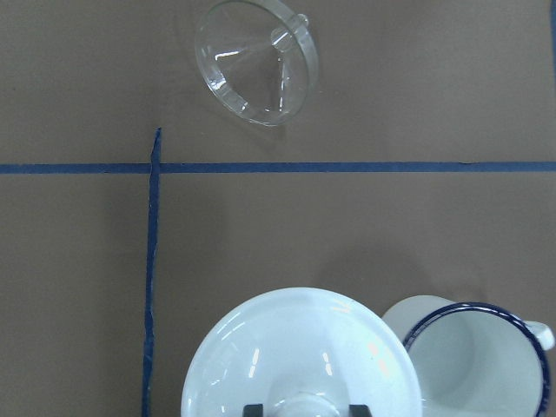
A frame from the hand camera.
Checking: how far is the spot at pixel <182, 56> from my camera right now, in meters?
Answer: about 0.413 m
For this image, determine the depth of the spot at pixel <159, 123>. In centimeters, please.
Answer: about 40.8 cm
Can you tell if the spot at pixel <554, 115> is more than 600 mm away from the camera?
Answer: no
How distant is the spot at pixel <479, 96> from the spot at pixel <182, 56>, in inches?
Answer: about 12.0 in
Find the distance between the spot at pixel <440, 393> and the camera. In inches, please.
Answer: about 14.3 in
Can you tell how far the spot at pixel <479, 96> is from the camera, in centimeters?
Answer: about 41.0 cm
